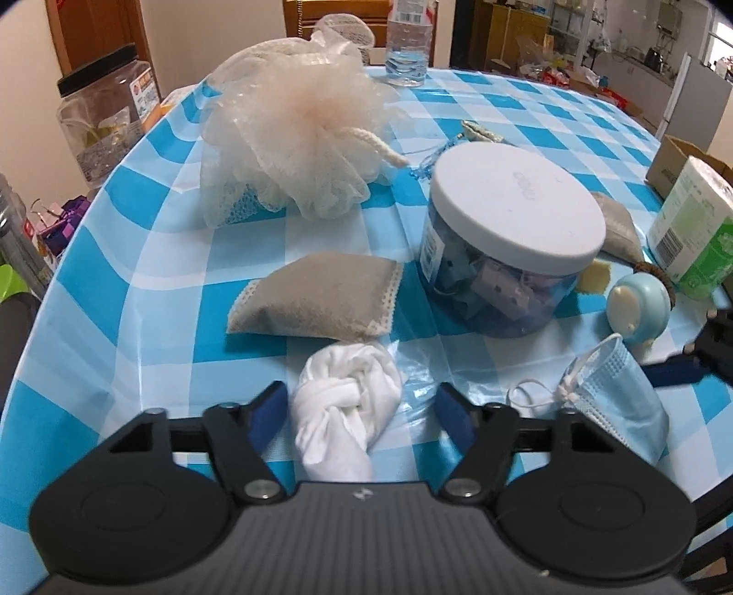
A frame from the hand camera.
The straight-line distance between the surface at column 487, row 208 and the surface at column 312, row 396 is 11cm.
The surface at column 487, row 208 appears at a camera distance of 14cm.
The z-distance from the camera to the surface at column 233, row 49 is 144cm.
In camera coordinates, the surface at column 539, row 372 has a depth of 17cm.
